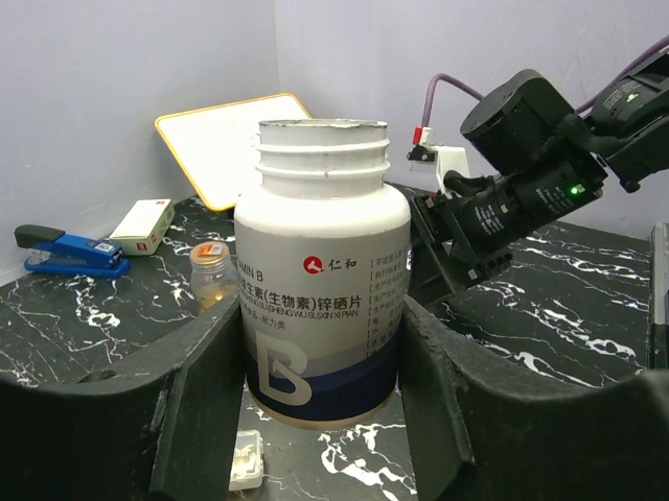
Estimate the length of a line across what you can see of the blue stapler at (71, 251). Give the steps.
Real size ≈ 5.3 cm
Opposite edges: (68, 273), (74, 235)
Size in pixels = √((74 − 68)² + (273 − 235)²) = 38 px
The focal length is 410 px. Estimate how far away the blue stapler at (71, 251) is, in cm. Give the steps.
Distance from the camera = focal length × real size / size in pixels = 410 × 5.3 / 38 = 57.2 cm
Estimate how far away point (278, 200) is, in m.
0.102
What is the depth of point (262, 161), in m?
0.104
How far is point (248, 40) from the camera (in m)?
0.806
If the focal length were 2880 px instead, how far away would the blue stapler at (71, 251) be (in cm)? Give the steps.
Distance from the camera = focal length × real size / size in pixels = 2880 × 5.3 / 38 = 401.7 cm
